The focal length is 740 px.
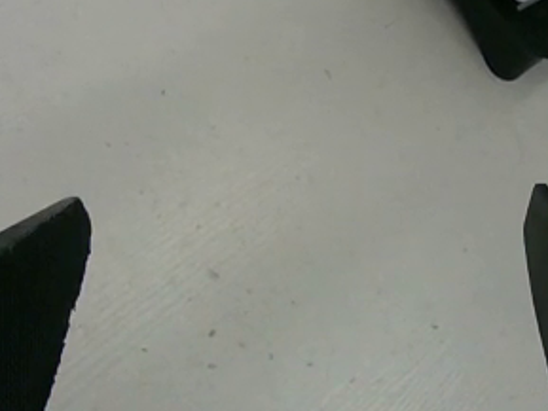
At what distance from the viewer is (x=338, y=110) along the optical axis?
0.441 metres

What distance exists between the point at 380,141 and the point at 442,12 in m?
0.116

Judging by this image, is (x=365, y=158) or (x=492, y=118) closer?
(x=365, y=158)

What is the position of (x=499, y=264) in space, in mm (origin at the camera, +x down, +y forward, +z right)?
(35, 437, 135)

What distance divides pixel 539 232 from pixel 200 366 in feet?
0.843

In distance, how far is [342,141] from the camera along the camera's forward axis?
43.5 cm

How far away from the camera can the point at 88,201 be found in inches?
15.12

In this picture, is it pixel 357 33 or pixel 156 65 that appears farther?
pixel 357 33

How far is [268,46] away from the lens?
1.451ft

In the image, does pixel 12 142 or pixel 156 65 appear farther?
pixel 156 65

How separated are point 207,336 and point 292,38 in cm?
18.6

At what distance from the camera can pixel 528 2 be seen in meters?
0.447

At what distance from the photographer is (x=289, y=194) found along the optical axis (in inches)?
16.32

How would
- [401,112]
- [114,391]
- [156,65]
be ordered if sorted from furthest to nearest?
[401,112] > [156,65] > [114,391]

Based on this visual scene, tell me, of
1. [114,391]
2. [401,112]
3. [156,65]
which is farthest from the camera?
[401,112]

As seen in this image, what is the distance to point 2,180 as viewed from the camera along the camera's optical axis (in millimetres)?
376

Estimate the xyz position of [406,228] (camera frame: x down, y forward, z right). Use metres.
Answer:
(0.013, 0.428, 0.077)

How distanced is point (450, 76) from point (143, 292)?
0.785 ft

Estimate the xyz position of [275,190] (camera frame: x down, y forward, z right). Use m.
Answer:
(-0.009, 0.413, 0.002)

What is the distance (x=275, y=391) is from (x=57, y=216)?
25.5 centimetres

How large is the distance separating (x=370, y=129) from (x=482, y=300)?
119mm

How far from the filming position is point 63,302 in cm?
14.8

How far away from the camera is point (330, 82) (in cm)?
44.6
